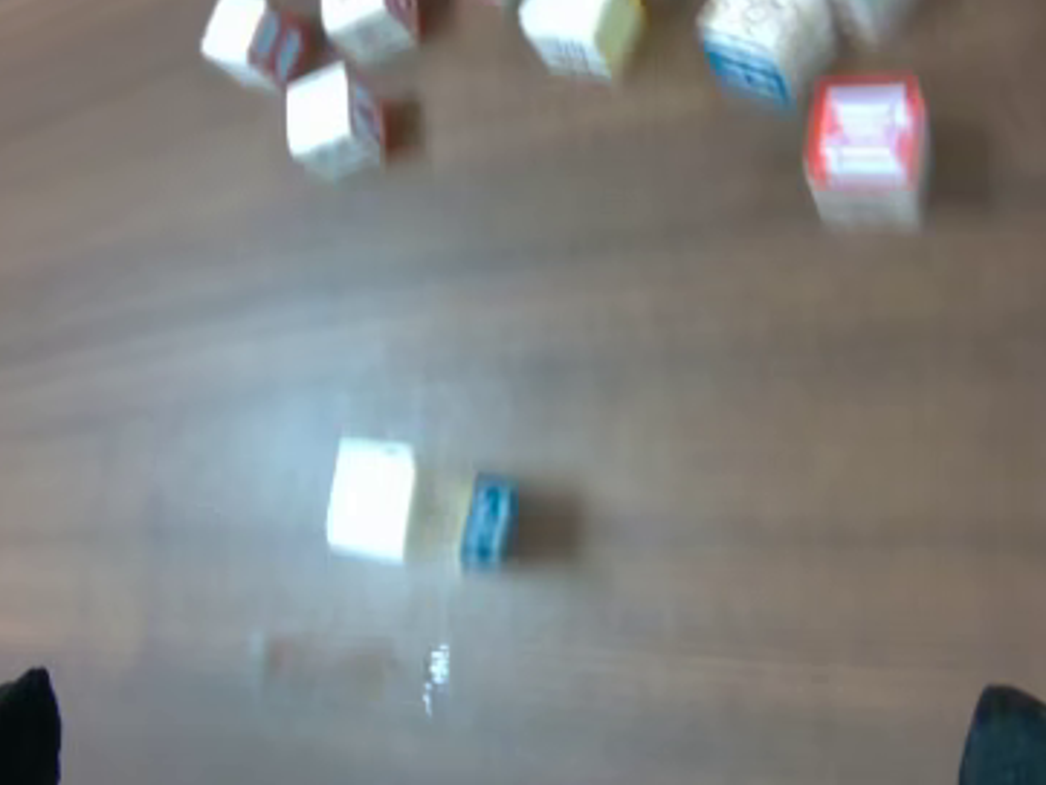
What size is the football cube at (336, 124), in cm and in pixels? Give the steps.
Actual span ≈ 4.8 cm
Opposite edges: (336, 65), (336, 178)
Span in pixels = 178 - 65 = 113 px
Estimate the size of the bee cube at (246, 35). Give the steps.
Actual span ≈ 4.6 cm
Opposite edges: (212, 18), (302, 63)
Span in pixels = √((302 - 212)² + (63 - 18)²) = 101 px
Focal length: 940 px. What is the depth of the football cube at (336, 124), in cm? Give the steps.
Distance from the camera = focal length × actual span / span in pixels = 940 × 4.8 / 113 = 39.9 cm
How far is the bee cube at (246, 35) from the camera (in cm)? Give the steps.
Distance from the camera = focal length × actual span / span in pixels = 940 × 4.6 / 101 = 42.8 cm
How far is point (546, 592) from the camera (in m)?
0.32
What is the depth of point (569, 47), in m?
0.35
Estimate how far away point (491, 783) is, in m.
0.32
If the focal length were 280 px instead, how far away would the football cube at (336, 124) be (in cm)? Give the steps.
Distance from the camera = focal length × actual span / span in pixels = 280 × 4.8 / 113 = 11.9 cm
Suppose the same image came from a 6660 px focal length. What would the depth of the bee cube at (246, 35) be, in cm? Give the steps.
Distance from the camera = focal length × actual span / span in pixels = 6660 × 4.6 / 101 = 303.3 cm
